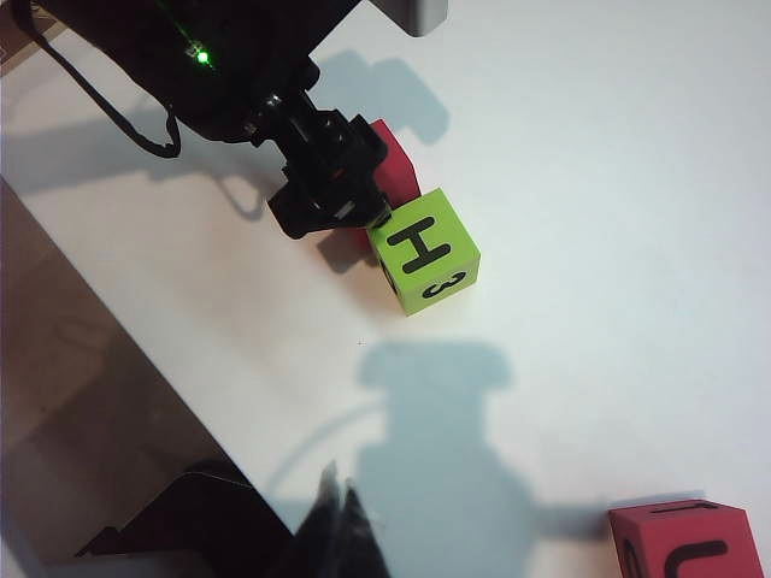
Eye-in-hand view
1. Determine if the lime-green block @ (427, 252) is positioned left of the end effector. Yes or no?
no
2. The red block @ (692, 538) — how much sideways and how much up or down to line up, in m? Roughly is fine.
right by 0.15 m, down by 0.15 m
3. Project the fingertip-to-red block @ (692, 538) vector onto the approach axis: how long is it, in m? Roughly is fine.
approximately 0.10 m
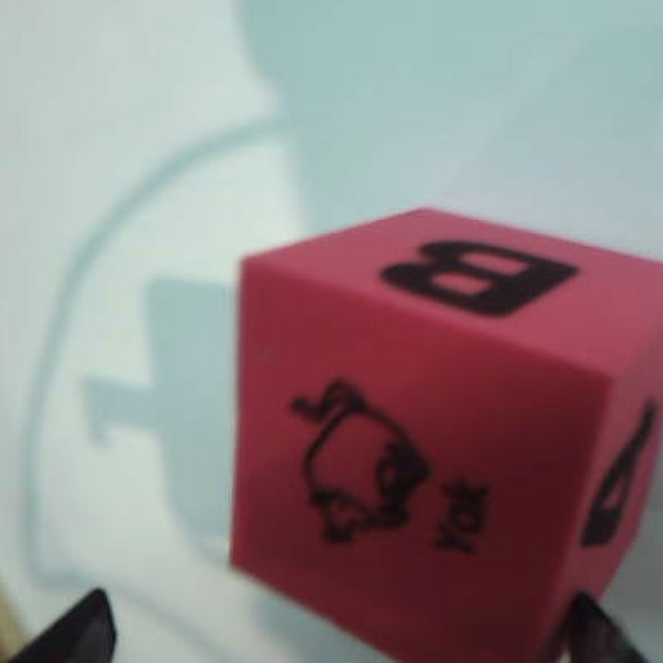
4. Determine if the red block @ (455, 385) is positioned left of the end effector. Yes or no?
no
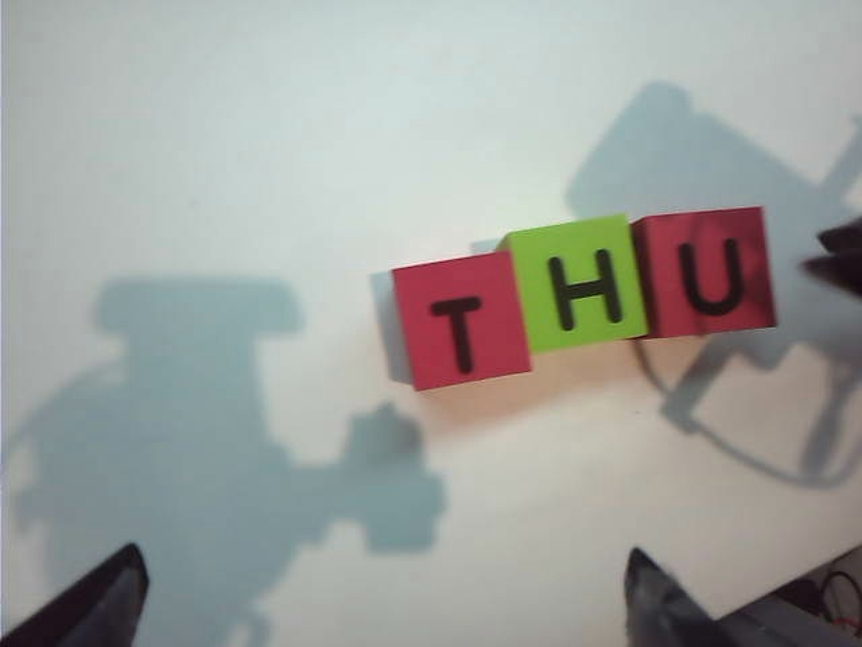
5. Determine if the lime-green block @ (575, 268) is positioned left of the end effector. Yes or no?
no
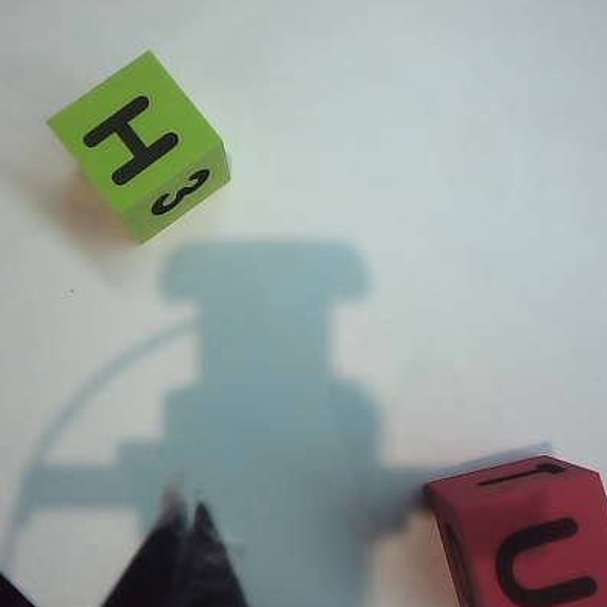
6. Determine if the red block @ (532, 547) is positioned left of the end effector. Yes or no?
no
